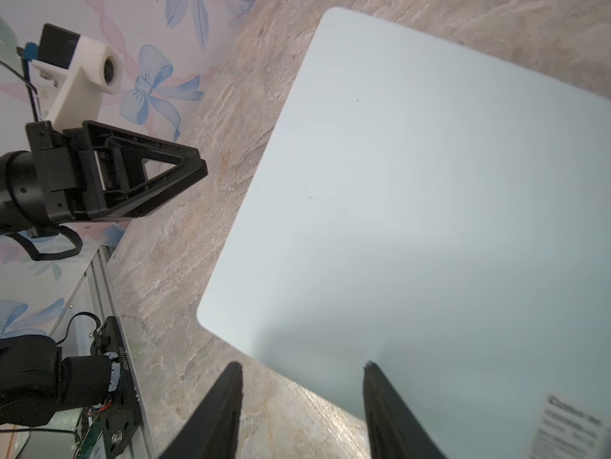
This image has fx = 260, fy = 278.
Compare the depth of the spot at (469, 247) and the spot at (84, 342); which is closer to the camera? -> The spot at (469, 247).
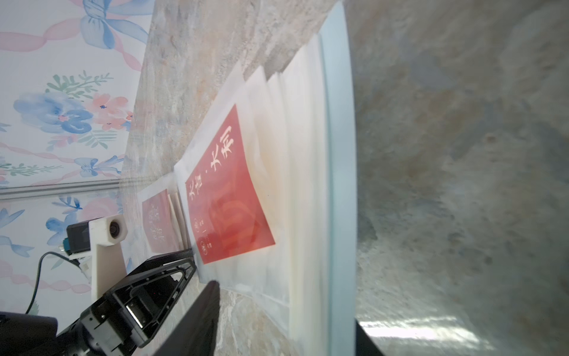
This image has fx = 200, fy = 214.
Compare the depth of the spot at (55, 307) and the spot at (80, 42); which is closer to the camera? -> The spot at (80, 42).
